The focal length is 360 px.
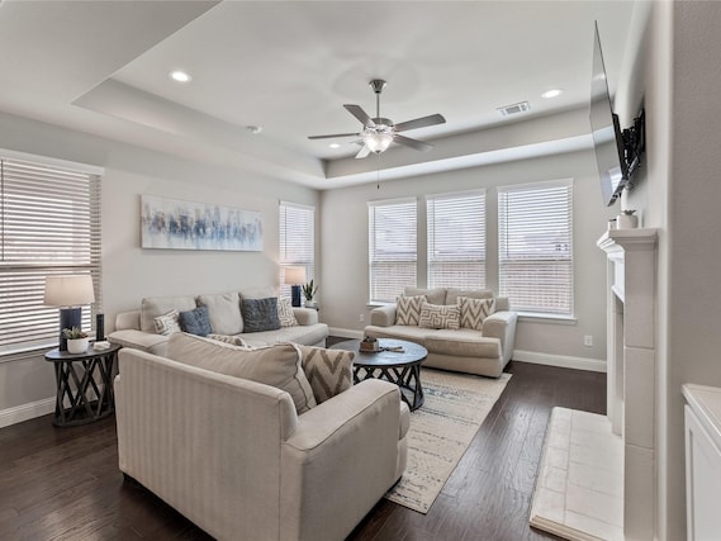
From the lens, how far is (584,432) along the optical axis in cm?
278

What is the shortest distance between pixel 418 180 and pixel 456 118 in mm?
1534

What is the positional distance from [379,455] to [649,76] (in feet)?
7.57

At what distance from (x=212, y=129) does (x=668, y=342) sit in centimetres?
410

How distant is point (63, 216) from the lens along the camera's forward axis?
3207 millimetres

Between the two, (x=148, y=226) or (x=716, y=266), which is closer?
(x=716, y=266)

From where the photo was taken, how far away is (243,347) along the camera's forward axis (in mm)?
1858

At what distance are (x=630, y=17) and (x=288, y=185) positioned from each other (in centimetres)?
441

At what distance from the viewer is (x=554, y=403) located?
11.1 feet

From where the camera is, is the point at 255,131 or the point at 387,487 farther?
the point at 255,131

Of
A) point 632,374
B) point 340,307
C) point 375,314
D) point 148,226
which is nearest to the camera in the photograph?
point 632,374

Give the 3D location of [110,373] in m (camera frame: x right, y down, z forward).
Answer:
(-2.20, 0.90, 3.08)

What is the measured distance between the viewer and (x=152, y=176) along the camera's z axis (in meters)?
3.93

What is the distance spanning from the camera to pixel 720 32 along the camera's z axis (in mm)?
1339

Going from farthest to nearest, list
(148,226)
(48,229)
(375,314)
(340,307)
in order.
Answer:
1. (340,307)
2. (375,314)
3. (148,226)
4. (48,229)

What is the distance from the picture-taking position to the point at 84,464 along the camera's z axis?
7.46ft

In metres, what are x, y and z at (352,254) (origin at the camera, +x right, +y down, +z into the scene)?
(-0.14, -0.28, 6.12)

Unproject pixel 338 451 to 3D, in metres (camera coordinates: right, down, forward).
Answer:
(-0.09, 0.75, 1.48)

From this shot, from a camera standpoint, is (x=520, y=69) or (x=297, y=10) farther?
(x=520, y=69)

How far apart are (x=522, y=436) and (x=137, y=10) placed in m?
3.59

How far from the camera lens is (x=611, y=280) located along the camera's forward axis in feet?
9.76

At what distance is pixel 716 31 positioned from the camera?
1.34 metres

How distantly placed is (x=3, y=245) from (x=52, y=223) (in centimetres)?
40
